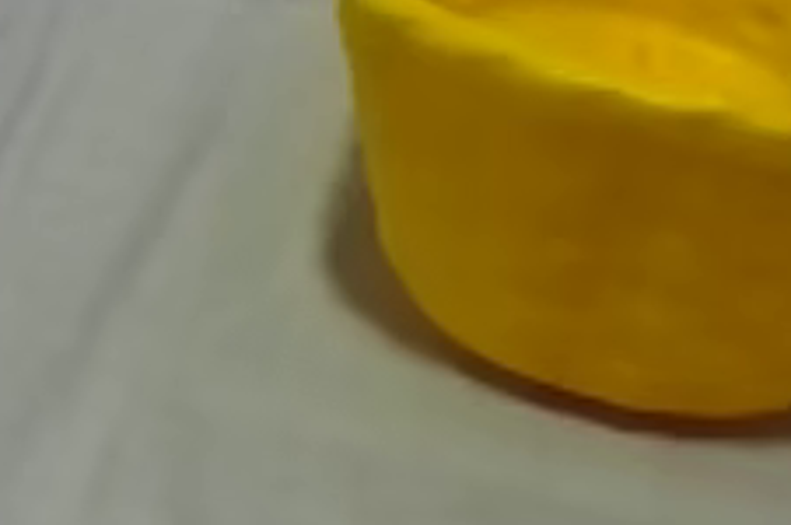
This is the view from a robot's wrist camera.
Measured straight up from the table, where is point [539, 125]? 3.7 inches.
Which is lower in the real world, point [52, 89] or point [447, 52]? Point [52, 89].
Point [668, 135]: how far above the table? 4.0 inches.
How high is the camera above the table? 10.2 inches.
